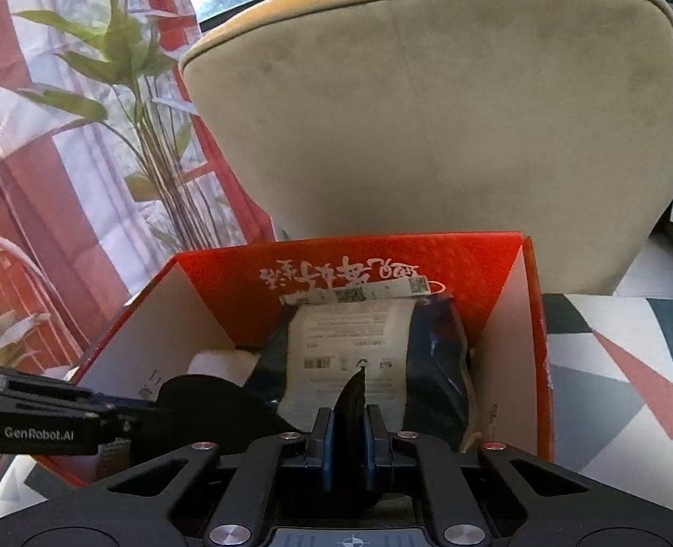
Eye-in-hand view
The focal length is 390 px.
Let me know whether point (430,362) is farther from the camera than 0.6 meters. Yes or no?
No
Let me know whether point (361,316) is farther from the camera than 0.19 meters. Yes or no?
Yes
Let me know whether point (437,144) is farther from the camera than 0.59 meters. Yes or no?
No
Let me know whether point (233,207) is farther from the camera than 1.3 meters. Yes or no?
No
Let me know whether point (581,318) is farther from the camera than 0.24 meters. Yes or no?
Yes
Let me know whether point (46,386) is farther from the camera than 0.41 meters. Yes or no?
No
